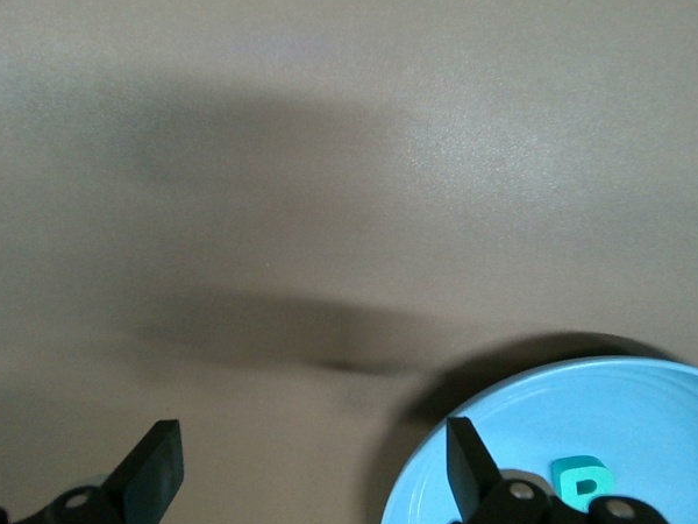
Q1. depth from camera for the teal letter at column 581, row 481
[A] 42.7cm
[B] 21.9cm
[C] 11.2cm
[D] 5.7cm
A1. [B]

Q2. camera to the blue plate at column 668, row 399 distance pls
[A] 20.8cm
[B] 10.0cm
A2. [A]

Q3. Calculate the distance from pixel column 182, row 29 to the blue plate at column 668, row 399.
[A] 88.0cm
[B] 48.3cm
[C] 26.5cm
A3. [C]

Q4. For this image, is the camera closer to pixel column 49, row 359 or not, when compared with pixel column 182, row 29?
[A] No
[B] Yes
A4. [A]

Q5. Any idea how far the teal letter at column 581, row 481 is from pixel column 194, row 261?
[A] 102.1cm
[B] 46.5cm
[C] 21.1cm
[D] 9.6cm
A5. [C]

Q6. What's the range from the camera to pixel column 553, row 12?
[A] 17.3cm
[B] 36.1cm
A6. [A]

